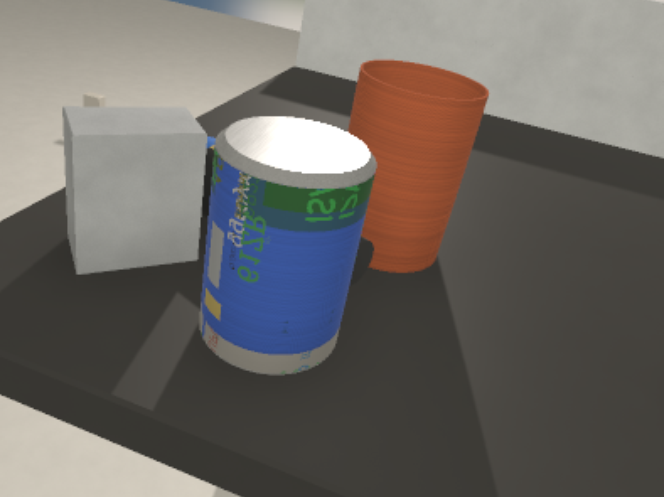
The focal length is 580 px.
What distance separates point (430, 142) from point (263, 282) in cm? 14
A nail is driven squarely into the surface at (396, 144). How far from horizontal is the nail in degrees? 1
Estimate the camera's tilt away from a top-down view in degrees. 59
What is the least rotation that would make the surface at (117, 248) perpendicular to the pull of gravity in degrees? 90
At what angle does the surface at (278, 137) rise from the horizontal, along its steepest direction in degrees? 0
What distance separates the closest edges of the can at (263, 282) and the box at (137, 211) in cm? 4
